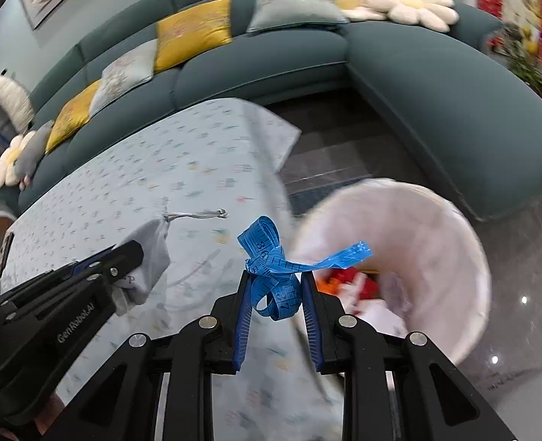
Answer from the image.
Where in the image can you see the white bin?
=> x=428, y=231
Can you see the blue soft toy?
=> No
